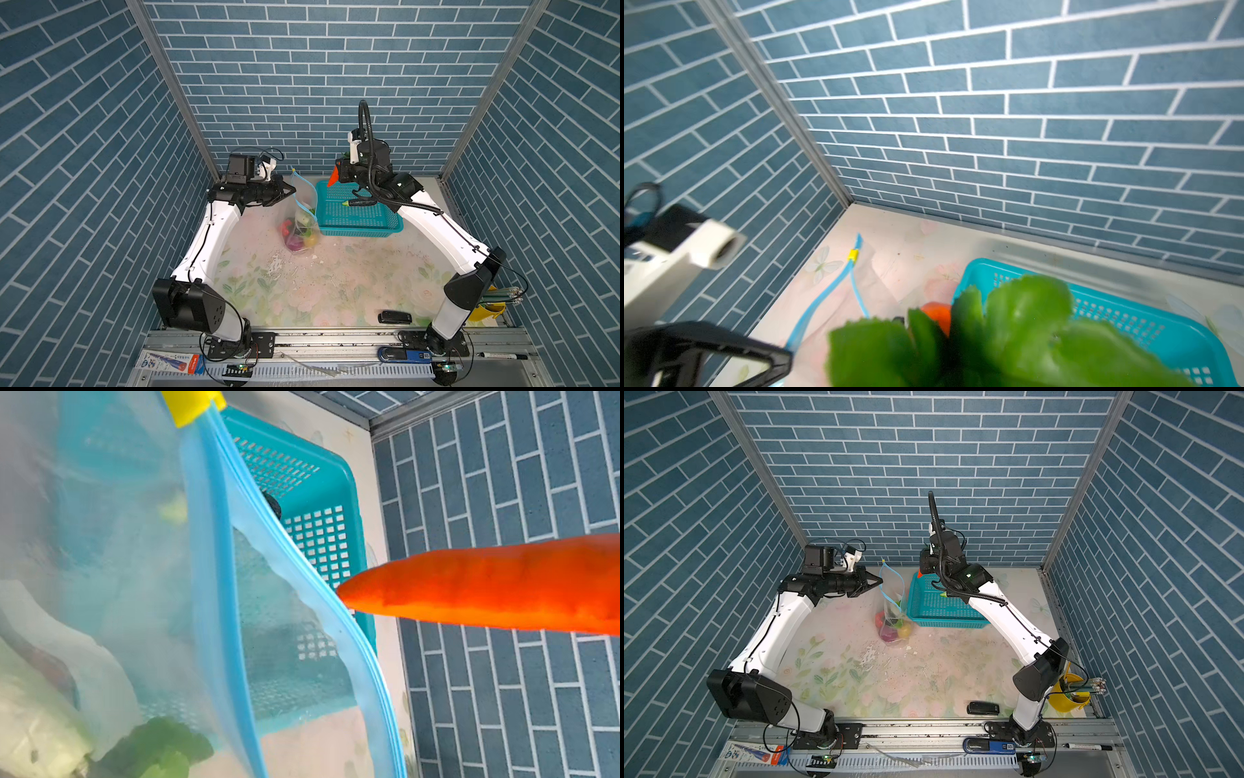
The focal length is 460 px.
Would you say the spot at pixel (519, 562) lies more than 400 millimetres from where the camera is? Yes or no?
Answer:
no
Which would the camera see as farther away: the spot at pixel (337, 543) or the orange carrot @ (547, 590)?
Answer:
the spot at pixel (337, 543)
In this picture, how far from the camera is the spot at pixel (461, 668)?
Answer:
roughly 844 millimetres
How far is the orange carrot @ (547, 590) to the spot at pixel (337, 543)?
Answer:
roughly 392 millimetres
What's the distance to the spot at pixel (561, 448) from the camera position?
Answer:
roughly 748 millimetres
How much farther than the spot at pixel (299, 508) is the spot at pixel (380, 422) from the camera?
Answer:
roughly 340 millimetres
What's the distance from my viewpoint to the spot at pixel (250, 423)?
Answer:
roughly 416 millimetres
